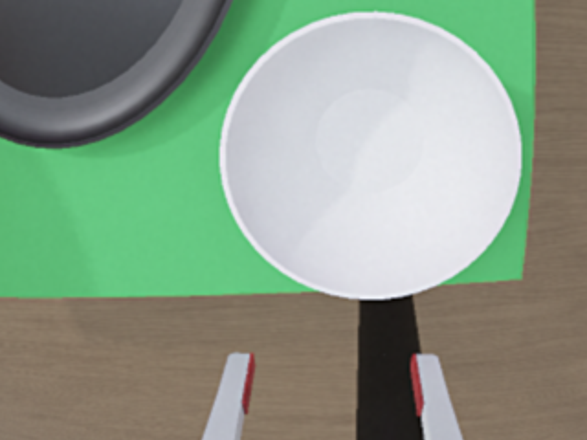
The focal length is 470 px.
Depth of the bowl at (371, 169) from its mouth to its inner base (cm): 3.2
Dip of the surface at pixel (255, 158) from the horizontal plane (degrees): 53
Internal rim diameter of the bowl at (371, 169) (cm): 9.1
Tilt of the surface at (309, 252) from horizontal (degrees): 57
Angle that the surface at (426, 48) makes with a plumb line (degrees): 35
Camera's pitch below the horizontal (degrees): 64
